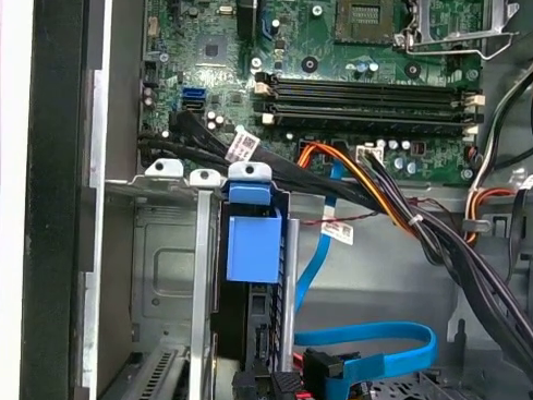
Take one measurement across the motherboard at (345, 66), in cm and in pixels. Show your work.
Real size ≈ 24.4 cm
Edge pixels: (144, 58), (481, 72)
Size in the image = √((481 − 144)² + (72 − 58)²) = 337 px
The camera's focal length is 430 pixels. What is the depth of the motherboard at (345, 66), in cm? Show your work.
Depth = focal length × real size / size in the image = 430 × 24.4 / 337 = 31.1 cm
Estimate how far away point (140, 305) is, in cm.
32.7
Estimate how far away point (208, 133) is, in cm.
25.1
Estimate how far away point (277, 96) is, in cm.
30.3
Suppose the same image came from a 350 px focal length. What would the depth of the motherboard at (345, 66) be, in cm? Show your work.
Depth = focal length × real size / size in the image = 350 × 24.4 / 337 = 25.3 cm
